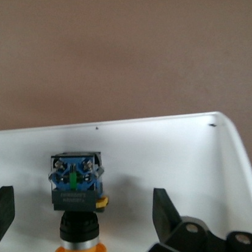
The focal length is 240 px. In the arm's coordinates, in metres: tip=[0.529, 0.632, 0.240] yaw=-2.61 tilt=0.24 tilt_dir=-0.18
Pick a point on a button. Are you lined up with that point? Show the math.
Button: pixel (77, 194)
Spot straight below the gripper: (87, 189)
Gap right in the picture ≈ -0.008 m
Gap up in the picture ≈ -0.003 m
Picture right, in the arm's axes = (cos(yaw), sin(yaw)) = (cos(-2.61), sin(-2.61)) = (-0.862, -0.507)
Picture up, in the arm's axes = (-sin(yaw), cos(yaw)) = (0.507, -0.862)
Move = gap right × picture right + gap up × picture up = -0.008 × (-0.862, -0.507) + (-0.003) × (0.507, -0.862) = (0.005, 0.007) m
Target = tip + move = (0.529, 0.632) + (0.005, 0.007) = (0.534, 0.639) m
Length of the move = √(0.005² + 0.007²) = 0.009 m
Lined up (within 0.02 m)? 0.009 < 0.02, so yes
